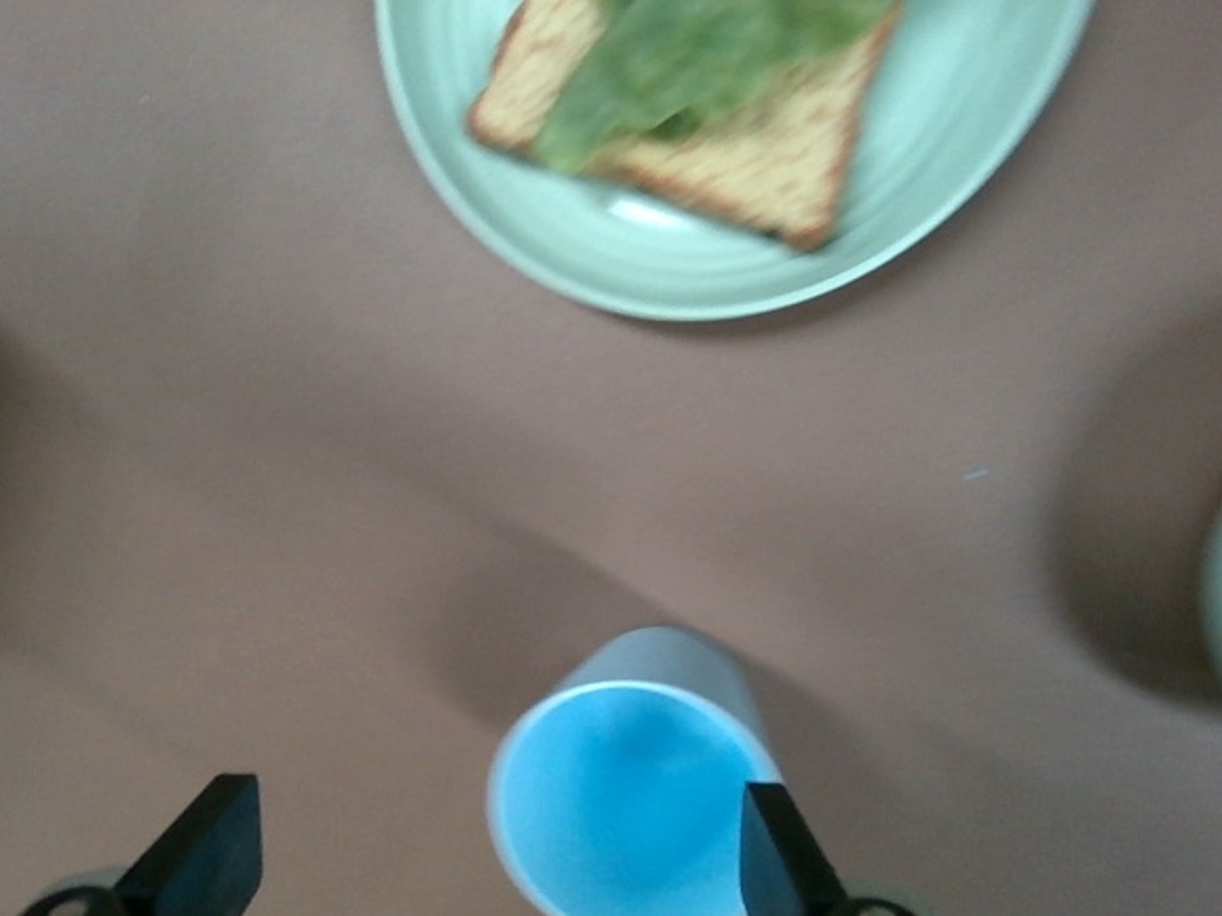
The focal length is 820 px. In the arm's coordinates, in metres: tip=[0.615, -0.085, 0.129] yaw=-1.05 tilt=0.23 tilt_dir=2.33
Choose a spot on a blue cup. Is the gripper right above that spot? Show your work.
Blue cup: pixel (615, 800)
Spot straight below the gripper: (586, 670)
Offset right in the picture ≈ 0.006 m
Offset up in the picture ≈ -0.052 m
Picture right, in the arm's axes = (cos(yaw), sin(yaw)) = (cos(-1.05), sin(-1.05)) = (0.498, -0.867)
Picture up, in the arm's axes = (-sin(yaw), cos(yaw)) = (0.867, 0.498)
Move = offset right × picture right + offset up × picture up = 0.006 × (0.498, -0.867) + (-0.052) × (0.867, 0.498) = (-0.042, -0.031) m
New position = tip + move = (0.615, -0.085) + (-0.042, -0.031) = (0.573, -0.116) m
Length of the move = √((-0.042)² + (-0.031)²) = 0.052 m
Lined up (within 0.02 m)? 0.052 ≥ 0.02, so no
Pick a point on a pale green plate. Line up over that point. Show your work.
Pale green plate: pixel (971, 72)
Spot straight below the gripper: (586, 670)
Offset right in the picture ≈ 0.110 m
Offset up in the picture ≈ 0.174 m
Picture right, in the arm's axes = (cos(yaw), sin(yaw)) = (cos(-1.05), sin(-1.05)) = (0.498, -0.867)
Picture up, in the arm's axes = (-sin(yaw), cos(yaw)) = (0.867, 0.498)
Move = offset right × picture right + offset up × picture up = 0.110 × (0.498, -0.867) + 0.174 × (0.867, 0.498) = (0.206, -0.009) m
New position = tip + move = (0.615, -0.085) + (0.206, -0.009) = (0.821, -0.094) m
Length of the move = √(0.206² + (-0.009)²) = 0.206 m
Lined up to begin with (within 0.02 m)? 0.206 ≥ 0.02, so no
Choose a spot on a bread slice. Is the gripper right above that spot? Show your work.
Bread slice: pixel (765, 169)
Spot straight below the gripper: (586, 670)
Offset right in the picture ≈ 0.053 m
Offset up in the picture ≈ 0.149 m
Picture right, in the arm's axes = (cos(yaw), sin(yaw)) = (cos(-1.05), sin(-1.05)) = (0.498, -0.867)
Picture up, in the arm's axes = (-sin(yaw), cos(yaw)) = (0.867, 0.498)
Move = offset right × picture right + offset up × picture up = 0.053 × (0.498, -0.867) + 0.149 × (0.867, 0.498) = (0.156, 0.028) m
New position = tip + move = (0.615, -0.085) + (0.156, 0.028) = (0.771, -0.057) m
Length of the move = √(0.156² + 0.028²) = 0.158 m
Lined up (within 0.02 m)? 0.158 ≥ 0.02, so no
